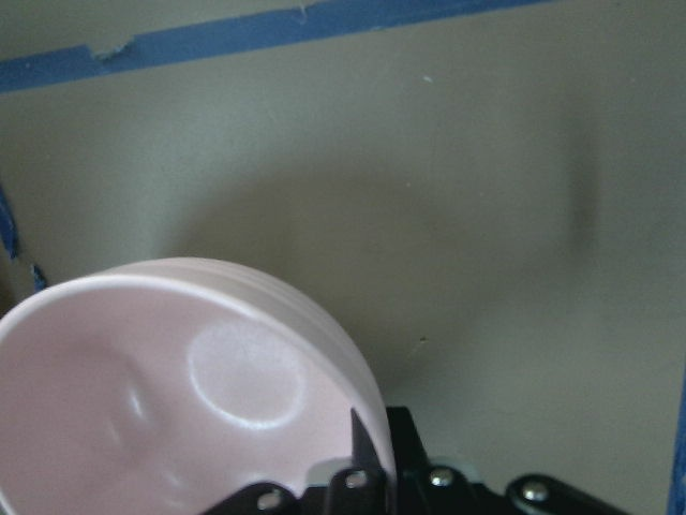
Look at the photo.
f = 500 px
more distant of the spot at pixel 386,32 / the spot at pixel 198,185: spot at pixel 198,185
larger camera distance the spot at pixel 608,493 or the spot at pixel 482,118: spot at pixel 608,493
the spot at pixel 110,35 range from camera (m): 0.15
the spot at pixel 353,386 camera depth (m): 0.13
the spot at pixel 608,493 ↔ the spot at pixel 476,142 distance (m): 0.14
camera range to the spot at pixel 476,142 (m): 0.15
